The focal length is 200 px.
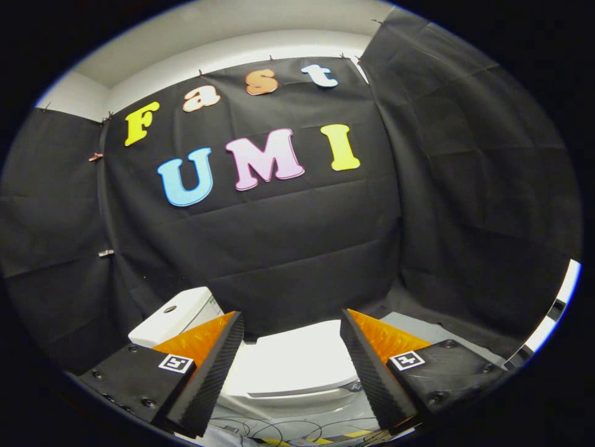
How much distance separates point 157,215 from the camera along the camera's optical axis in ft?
2.701

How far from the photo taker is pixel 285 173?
90.2 centimetres

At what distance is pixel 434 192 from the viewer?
0.780 metres

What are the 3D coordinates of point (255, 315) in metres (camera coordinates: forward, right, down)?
(0.895, -0.206, 0.517)

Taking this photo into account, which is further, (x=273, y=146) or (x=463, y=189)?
(x=273, y=146)

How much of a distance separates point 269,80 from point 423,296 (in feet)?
5.308

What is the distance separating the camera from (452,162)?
0.647 m

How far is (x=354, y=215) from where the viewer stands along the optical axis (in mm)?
931

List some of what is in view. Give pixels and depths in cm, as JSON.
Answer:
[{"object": "nearby toilet", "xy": [294, 366], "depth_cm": 40.5}]

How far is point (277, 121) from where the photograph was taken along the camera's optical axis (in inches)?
35.61

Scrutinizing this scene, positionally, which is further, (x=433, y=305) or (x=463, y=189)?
(x=433, y=305)

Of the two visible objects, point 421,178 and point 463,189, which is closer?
point 463,189

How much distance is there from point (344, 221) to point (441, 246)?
1.626 ft

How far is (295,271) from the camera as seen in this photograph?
90.5cm

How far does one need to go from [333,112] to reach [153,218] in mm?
1110

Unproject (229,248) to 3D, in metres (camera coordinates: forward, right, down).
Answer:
(0.872, -0.305, 0.125)

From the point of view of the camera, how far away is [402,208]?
94.8cm

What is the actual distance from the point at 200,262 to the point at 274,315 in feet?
1.515
